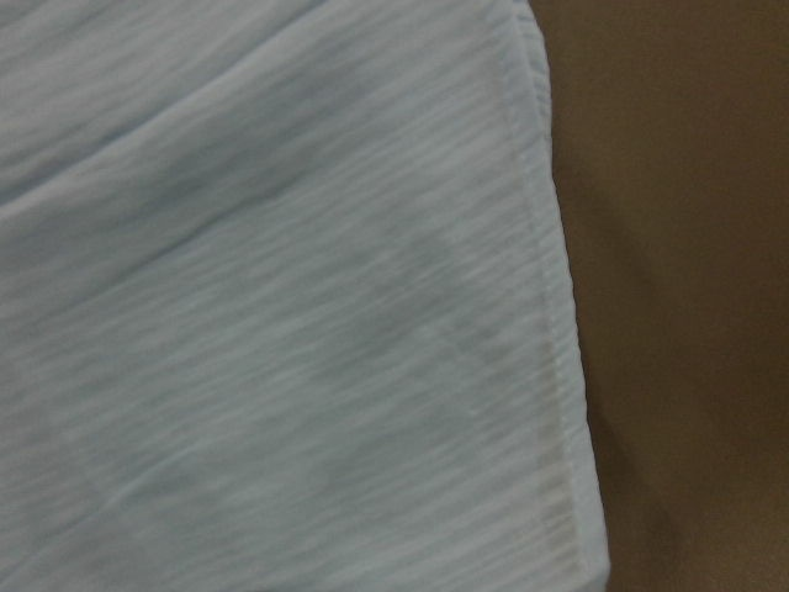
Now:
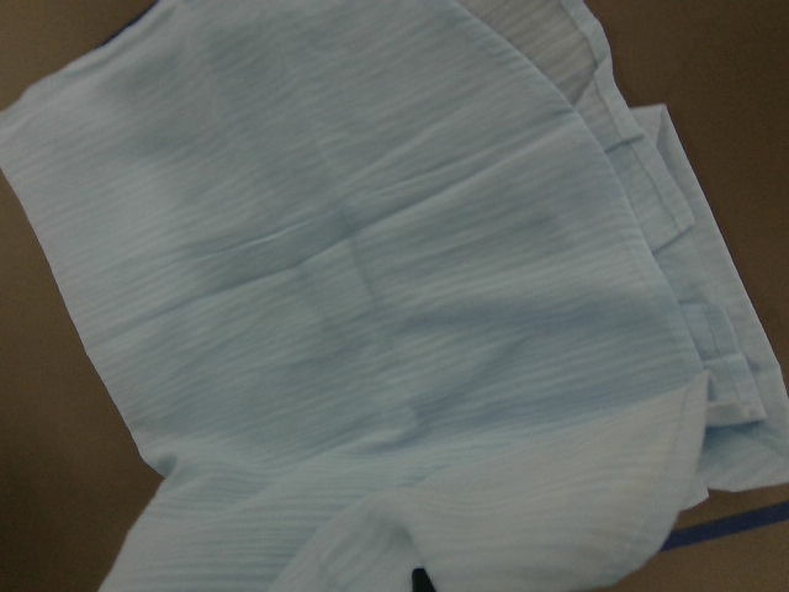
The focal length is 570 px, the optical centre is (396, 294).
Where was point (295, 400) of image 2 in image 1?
out of view
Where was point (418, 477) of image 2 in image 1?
out of view
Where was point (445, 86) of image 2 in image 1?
out of view
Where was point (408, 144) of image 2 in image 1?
out of view
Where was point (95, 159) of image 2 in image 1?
out of view
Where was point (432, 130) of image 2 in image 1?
out of view
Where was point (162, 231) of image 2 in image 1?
out of view
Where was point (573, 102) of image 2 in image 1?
out of view
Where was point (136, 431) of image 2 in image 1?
out of view
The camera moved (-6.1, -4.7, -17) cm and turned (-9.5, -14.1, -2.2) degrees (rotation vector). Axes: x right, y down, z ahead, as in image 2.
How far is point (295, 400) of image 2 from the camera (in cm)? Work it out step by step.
In image 1: out of view, so can't triangulate
Estimated depth ~ 35.1 cm
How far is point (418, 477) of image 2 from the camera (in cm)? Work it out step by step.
In image 1: out of view, so can't triangulate
Estimated depth ~ 31.6 cm
